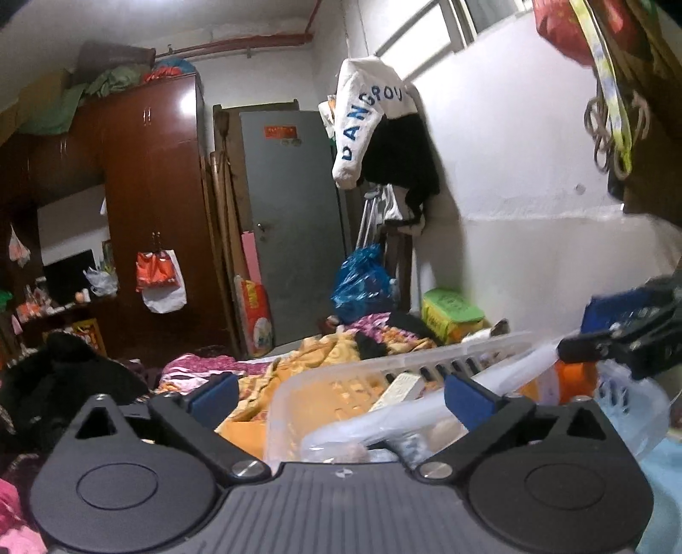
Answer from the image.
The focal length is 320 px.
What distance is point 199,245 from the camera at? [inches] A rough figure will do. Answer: Roughly 81 in.
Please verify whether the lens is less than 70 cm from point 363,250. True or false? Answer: False.
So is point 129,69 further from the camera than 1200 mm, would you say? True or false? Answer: True.
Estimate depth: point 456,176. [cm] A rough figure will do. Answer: Roughly 115 cm.
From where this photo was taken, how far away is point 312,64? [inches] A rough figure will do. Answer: Roughly 96 in.
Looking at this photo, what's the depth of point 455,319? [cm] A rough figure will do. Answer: Roughly 110 cm.
